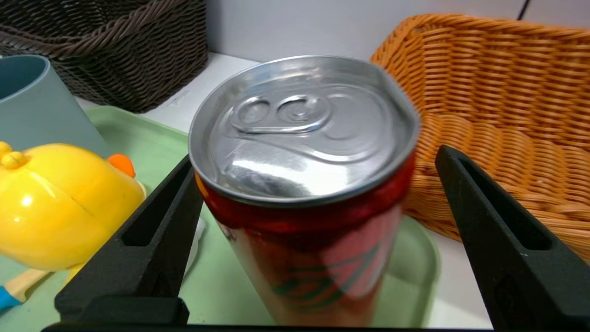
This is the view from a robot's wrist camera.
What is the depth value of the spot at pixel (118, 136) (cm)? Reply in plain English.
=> I'd say 30.9 centimetres.
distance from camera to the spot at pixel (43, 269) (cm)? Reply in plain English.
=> I'd estimate 12.4 centimetres.
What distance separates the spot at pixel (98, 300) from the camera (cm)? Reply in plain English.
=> It's 6.2 centimetres away.
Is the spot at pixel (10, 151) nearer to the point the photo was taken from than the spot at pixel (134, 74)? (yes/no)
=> yes
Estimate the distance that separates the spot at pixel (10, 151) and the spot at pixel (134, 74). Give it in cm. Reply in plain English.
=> It's about 21.2 centimetres.
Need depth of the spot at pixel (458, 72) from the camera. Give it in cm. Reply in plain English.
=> It's 26.3 centimetres away.
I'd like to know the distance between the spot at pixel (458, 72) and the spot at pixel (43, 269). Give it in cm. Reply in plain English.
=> roughly 31.2 centimetres
